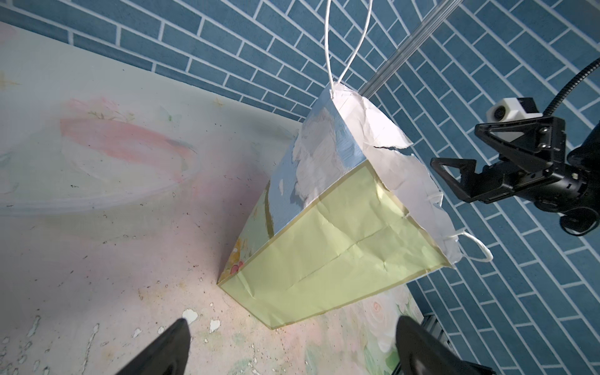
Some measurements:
As for the spot at pixel (367, 139) and the spot at pixel (334, 211), the farther away is the spot at pixel (367, 139).
The straight-line distance between the spot at pixel (240, 92) and the spot at pixel (54, 342) is 56.5 centimeters.
Measured point to point, the spot at pixel (367, 139) and the spot at pixel (143, 252) are 32.6 centimeters apart.
The estimated depth of the spot at pixel (54, 342) from the camera is 19.6 centimeters.
